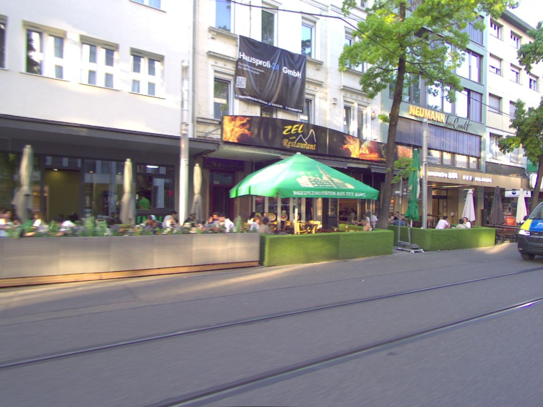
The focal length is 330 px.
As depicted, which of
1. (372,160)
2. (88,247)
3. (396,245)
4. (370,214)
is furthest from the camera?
(370,214)

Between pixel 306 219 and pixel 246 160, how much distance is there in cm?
468

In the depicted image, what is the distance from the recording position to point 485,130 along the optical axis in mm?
26971

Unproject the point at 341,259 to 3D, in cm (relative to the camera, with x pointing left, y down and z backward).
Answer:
(-212, 166, -1028)

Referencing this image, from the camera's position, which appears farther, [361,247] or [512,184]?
[512,184]

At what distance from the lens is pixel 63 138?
10934mm

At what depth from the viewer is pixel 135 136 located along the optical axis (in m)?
10.3

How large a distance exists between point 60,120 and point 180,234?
4.90m

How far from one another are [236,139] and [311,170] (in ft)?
10.4

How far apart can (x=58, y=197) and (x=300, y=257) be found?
43.5ft

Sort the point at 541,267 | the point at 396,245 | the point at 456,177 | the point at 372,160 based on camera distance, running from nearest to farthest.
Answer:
the point at 541,267, the point at 396,245, the point at 372,160, the point at 456,177

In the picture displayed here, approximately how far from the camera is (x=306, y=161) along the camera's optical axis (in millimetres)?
11456

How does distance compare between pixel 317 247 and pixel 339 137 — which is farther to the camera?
pixel 339 137

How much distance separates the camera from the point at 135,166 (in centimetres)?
1268

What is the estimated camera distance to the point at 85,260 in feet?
22.7

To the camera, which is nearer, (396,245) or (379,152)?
(396,245)

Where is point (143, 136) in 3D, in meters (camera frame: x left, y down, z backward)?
(4.06, -2.04, -10.43)

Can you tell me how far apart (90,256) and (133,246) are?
0.89m

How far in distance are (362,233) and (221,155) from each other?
6.51 m

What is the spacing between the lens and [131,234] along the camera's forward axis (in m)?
7.46

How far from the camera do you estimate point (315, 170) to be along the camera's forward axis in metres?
11.1

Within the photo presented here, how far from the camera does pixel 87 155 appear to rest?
11732 millimetres

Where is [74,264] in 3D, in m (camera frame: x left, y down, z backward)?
(4.13, 1.23, -6.84)
